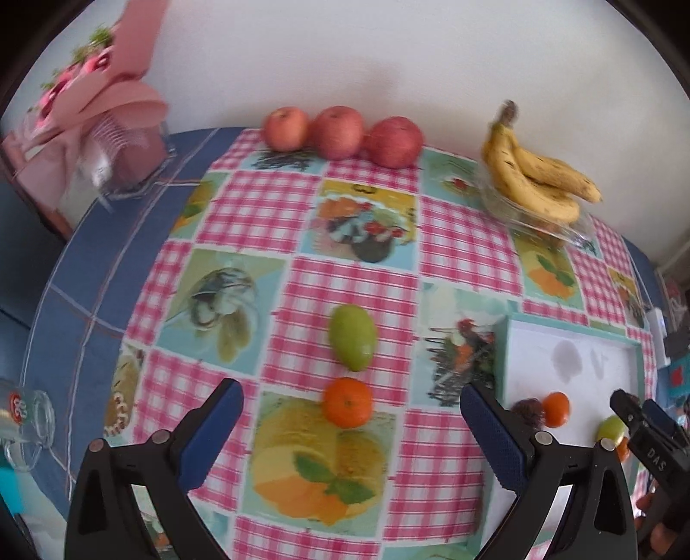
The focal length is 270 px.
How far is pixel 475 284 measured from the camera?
25.0 cm

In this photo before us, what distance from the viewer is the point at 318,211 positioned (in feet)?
0.907

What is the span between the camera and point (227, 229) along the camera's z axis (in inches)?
10.42

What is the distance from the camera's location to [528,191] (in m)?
0.230

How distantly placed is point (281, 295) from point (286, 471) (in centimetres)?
15.6

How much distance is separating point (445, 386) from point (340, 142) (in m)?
0.302

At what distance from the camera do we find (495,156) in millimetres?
231

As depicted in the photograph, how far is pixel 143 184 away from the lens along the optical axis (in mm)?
291

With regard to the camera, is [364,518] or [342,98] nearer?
[364,518]

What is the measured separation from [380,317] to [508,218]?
0.644 feet

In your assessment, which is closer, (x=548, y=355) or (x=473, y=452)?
(x=473, y=452)

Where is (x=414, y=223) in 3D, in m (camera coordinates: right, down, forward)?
(0.072, -0.088, 0.278)

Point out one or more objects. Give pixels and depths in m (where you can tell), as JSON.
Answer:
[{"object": "glass mug", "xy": [26, 422]}, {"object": "orange tangerine", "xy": [347, 403], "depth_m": 0.175}, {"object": "green oval fruit", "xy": [352, 337], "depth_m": 0.195}, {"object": "clear container", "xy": [535, 220]}]

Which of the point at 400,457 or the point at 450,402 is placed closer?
the point at 400,457

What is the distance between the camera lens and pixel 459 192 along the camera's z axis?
316 mm

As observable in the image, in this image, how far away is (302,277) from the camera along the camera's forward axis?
247 millimetres

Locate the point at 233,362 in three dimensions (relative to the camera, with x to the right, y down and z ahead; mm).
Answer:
(-101, 51, 211)

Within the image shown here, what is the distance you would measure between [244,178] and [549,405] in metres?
0.428
